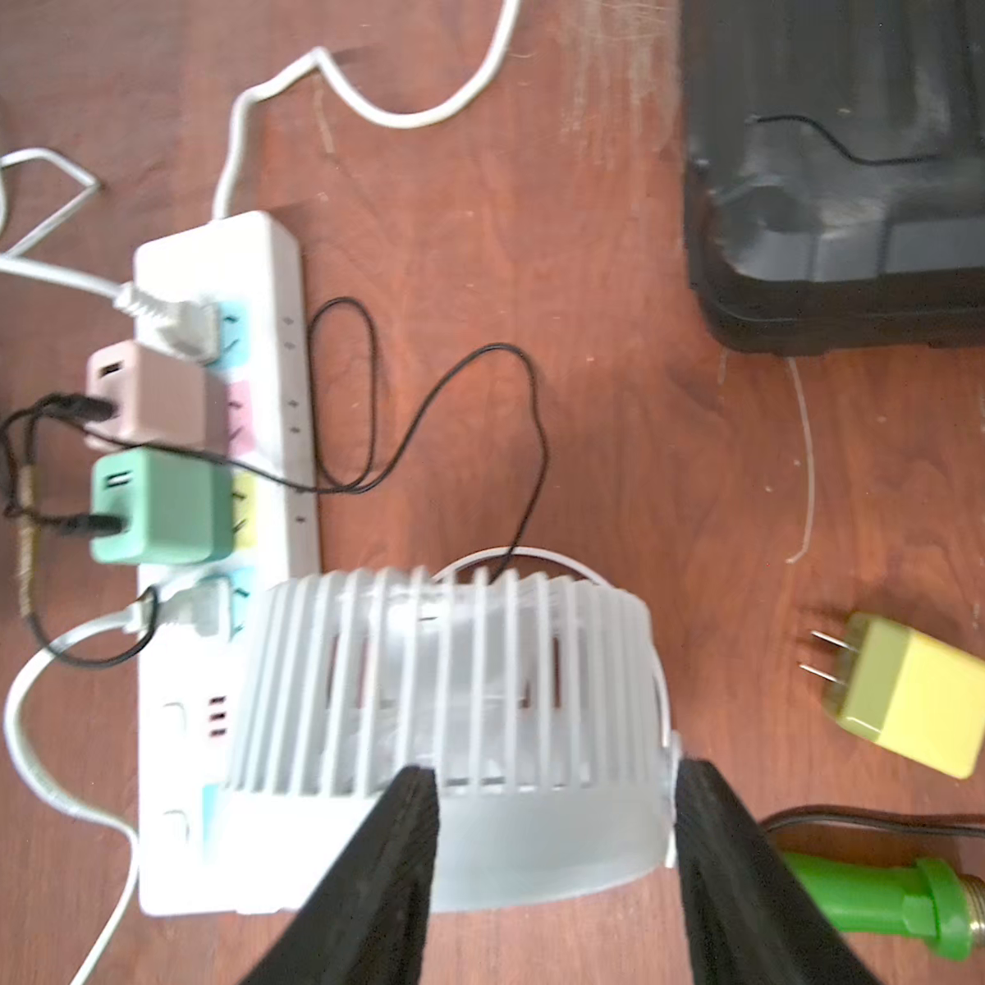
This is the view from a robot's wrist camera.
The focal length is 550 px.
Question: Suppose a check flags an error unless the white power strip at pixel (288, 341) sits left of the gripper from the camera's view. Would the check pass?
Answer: yes

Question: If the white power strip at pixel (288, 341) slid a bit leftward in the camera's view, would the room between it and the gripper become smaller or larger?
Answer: larger

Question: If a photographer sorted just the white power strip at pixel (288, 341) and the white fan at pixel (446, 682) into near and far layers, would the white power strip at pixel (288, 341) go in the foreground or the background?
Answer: the background

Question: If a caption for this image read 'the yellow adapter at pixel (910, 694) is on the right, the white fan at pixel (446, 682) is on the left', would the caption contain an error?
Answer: no

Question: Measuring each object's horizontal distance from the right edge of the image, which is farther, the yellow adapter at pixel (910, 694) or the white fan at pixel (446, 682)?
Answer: the white fan

